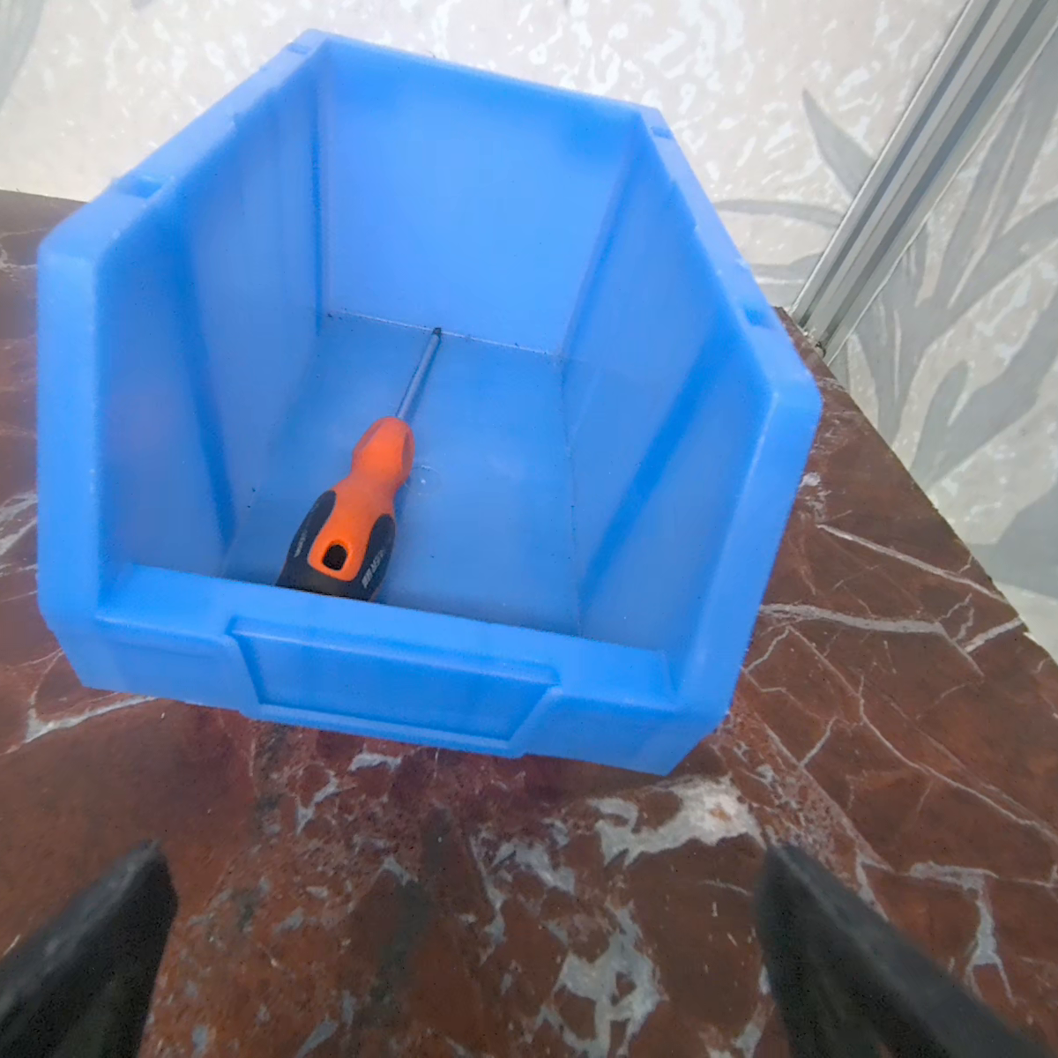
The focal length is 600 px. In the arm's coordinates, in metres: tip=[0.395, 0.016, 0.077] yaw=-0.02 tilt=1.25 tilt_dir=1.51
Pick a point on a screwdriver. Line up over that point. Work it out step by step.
Screwdriver: pixel (346, 534)
Going straight down, the gripper lands at: (410, 971)
Offset right in the image ≈ -0.028 m
Offset up in the image ≈ 0.095 m
Image right, in the arm's axes = (cos(yaw), sin(yaw)) = (cos(-0.02), sin(-0.02)) = (1.000, -0.020)
Image up, in the arm's axes = (-sin(yaw), cos(yaw)) = (0.020, 1.000)
Move = offset right × image right + offset up × image up = -0.028 × (1.000, -0.020) + 0.095 × (0.020, 1.000) = (-0.026, 0.096) m
Goal = tip + move = (0.395, 0.016) + (-0.026, 0.096) = (0.369, 0.112) m
Length of the move = √((-0.026)² + 0.096²) = 0.099 m
Lined up to begin with (within 0.02 m)? 0.099 ≥ 0.02, so no
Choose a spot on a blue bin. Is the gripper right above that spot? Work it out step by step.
Blue bin: pixel (387, 196)
Going straight down, the gripper lands at: (410, 971)
Offset right in the image ≈ -0.031 m
Offset up in the image ≈ 0.266 m
Image right, in the arm's axes = (cos(yaw), sin(yaw)) = (cos(-0.02), sin(-0.02)) = (1.000, -0.020)
Image up, in the arm's axes = (-sin(yaw), cos(yaw)) = (0.020, 1.000)
Move = offset right × image right + offset up × image up = -0.031 × (1.000, -0.020) + 0.266 × (0.020, 1.000) = (-0.026, 0.267) m
Goal = tip + move = (0.395, 0.016) + (-0.026, 0.267) = (0.369, 0.283) m
Length of the move = √((-0.026)² + 0.267²) = 0.268 m
Lined up (within 0.02 m)? 0.268 ≥ 0.02, so no
